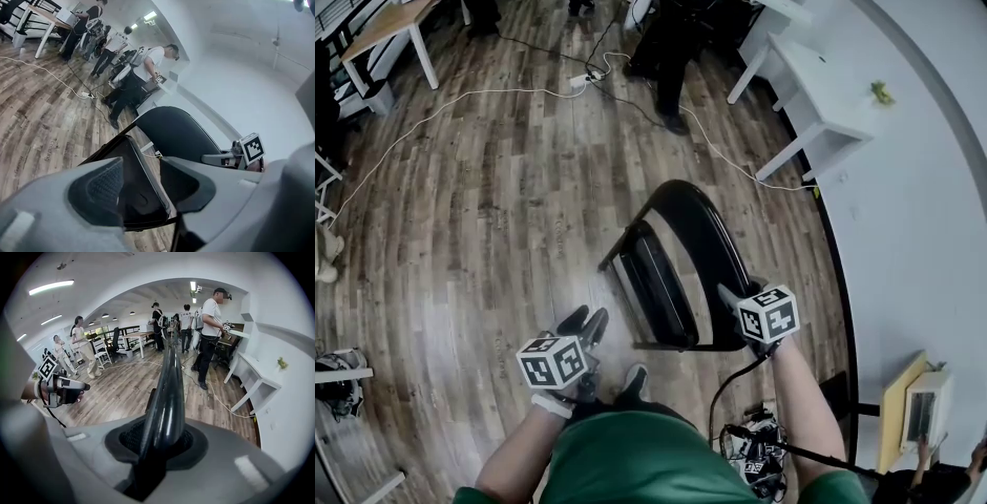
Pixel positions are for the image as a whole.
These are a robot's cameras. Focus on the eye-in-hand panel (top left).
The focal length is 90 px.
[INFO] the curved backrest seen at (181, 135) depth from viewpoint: 1 ft
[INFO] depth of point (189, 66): 7 ft
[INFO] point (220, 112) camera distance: 5 ft
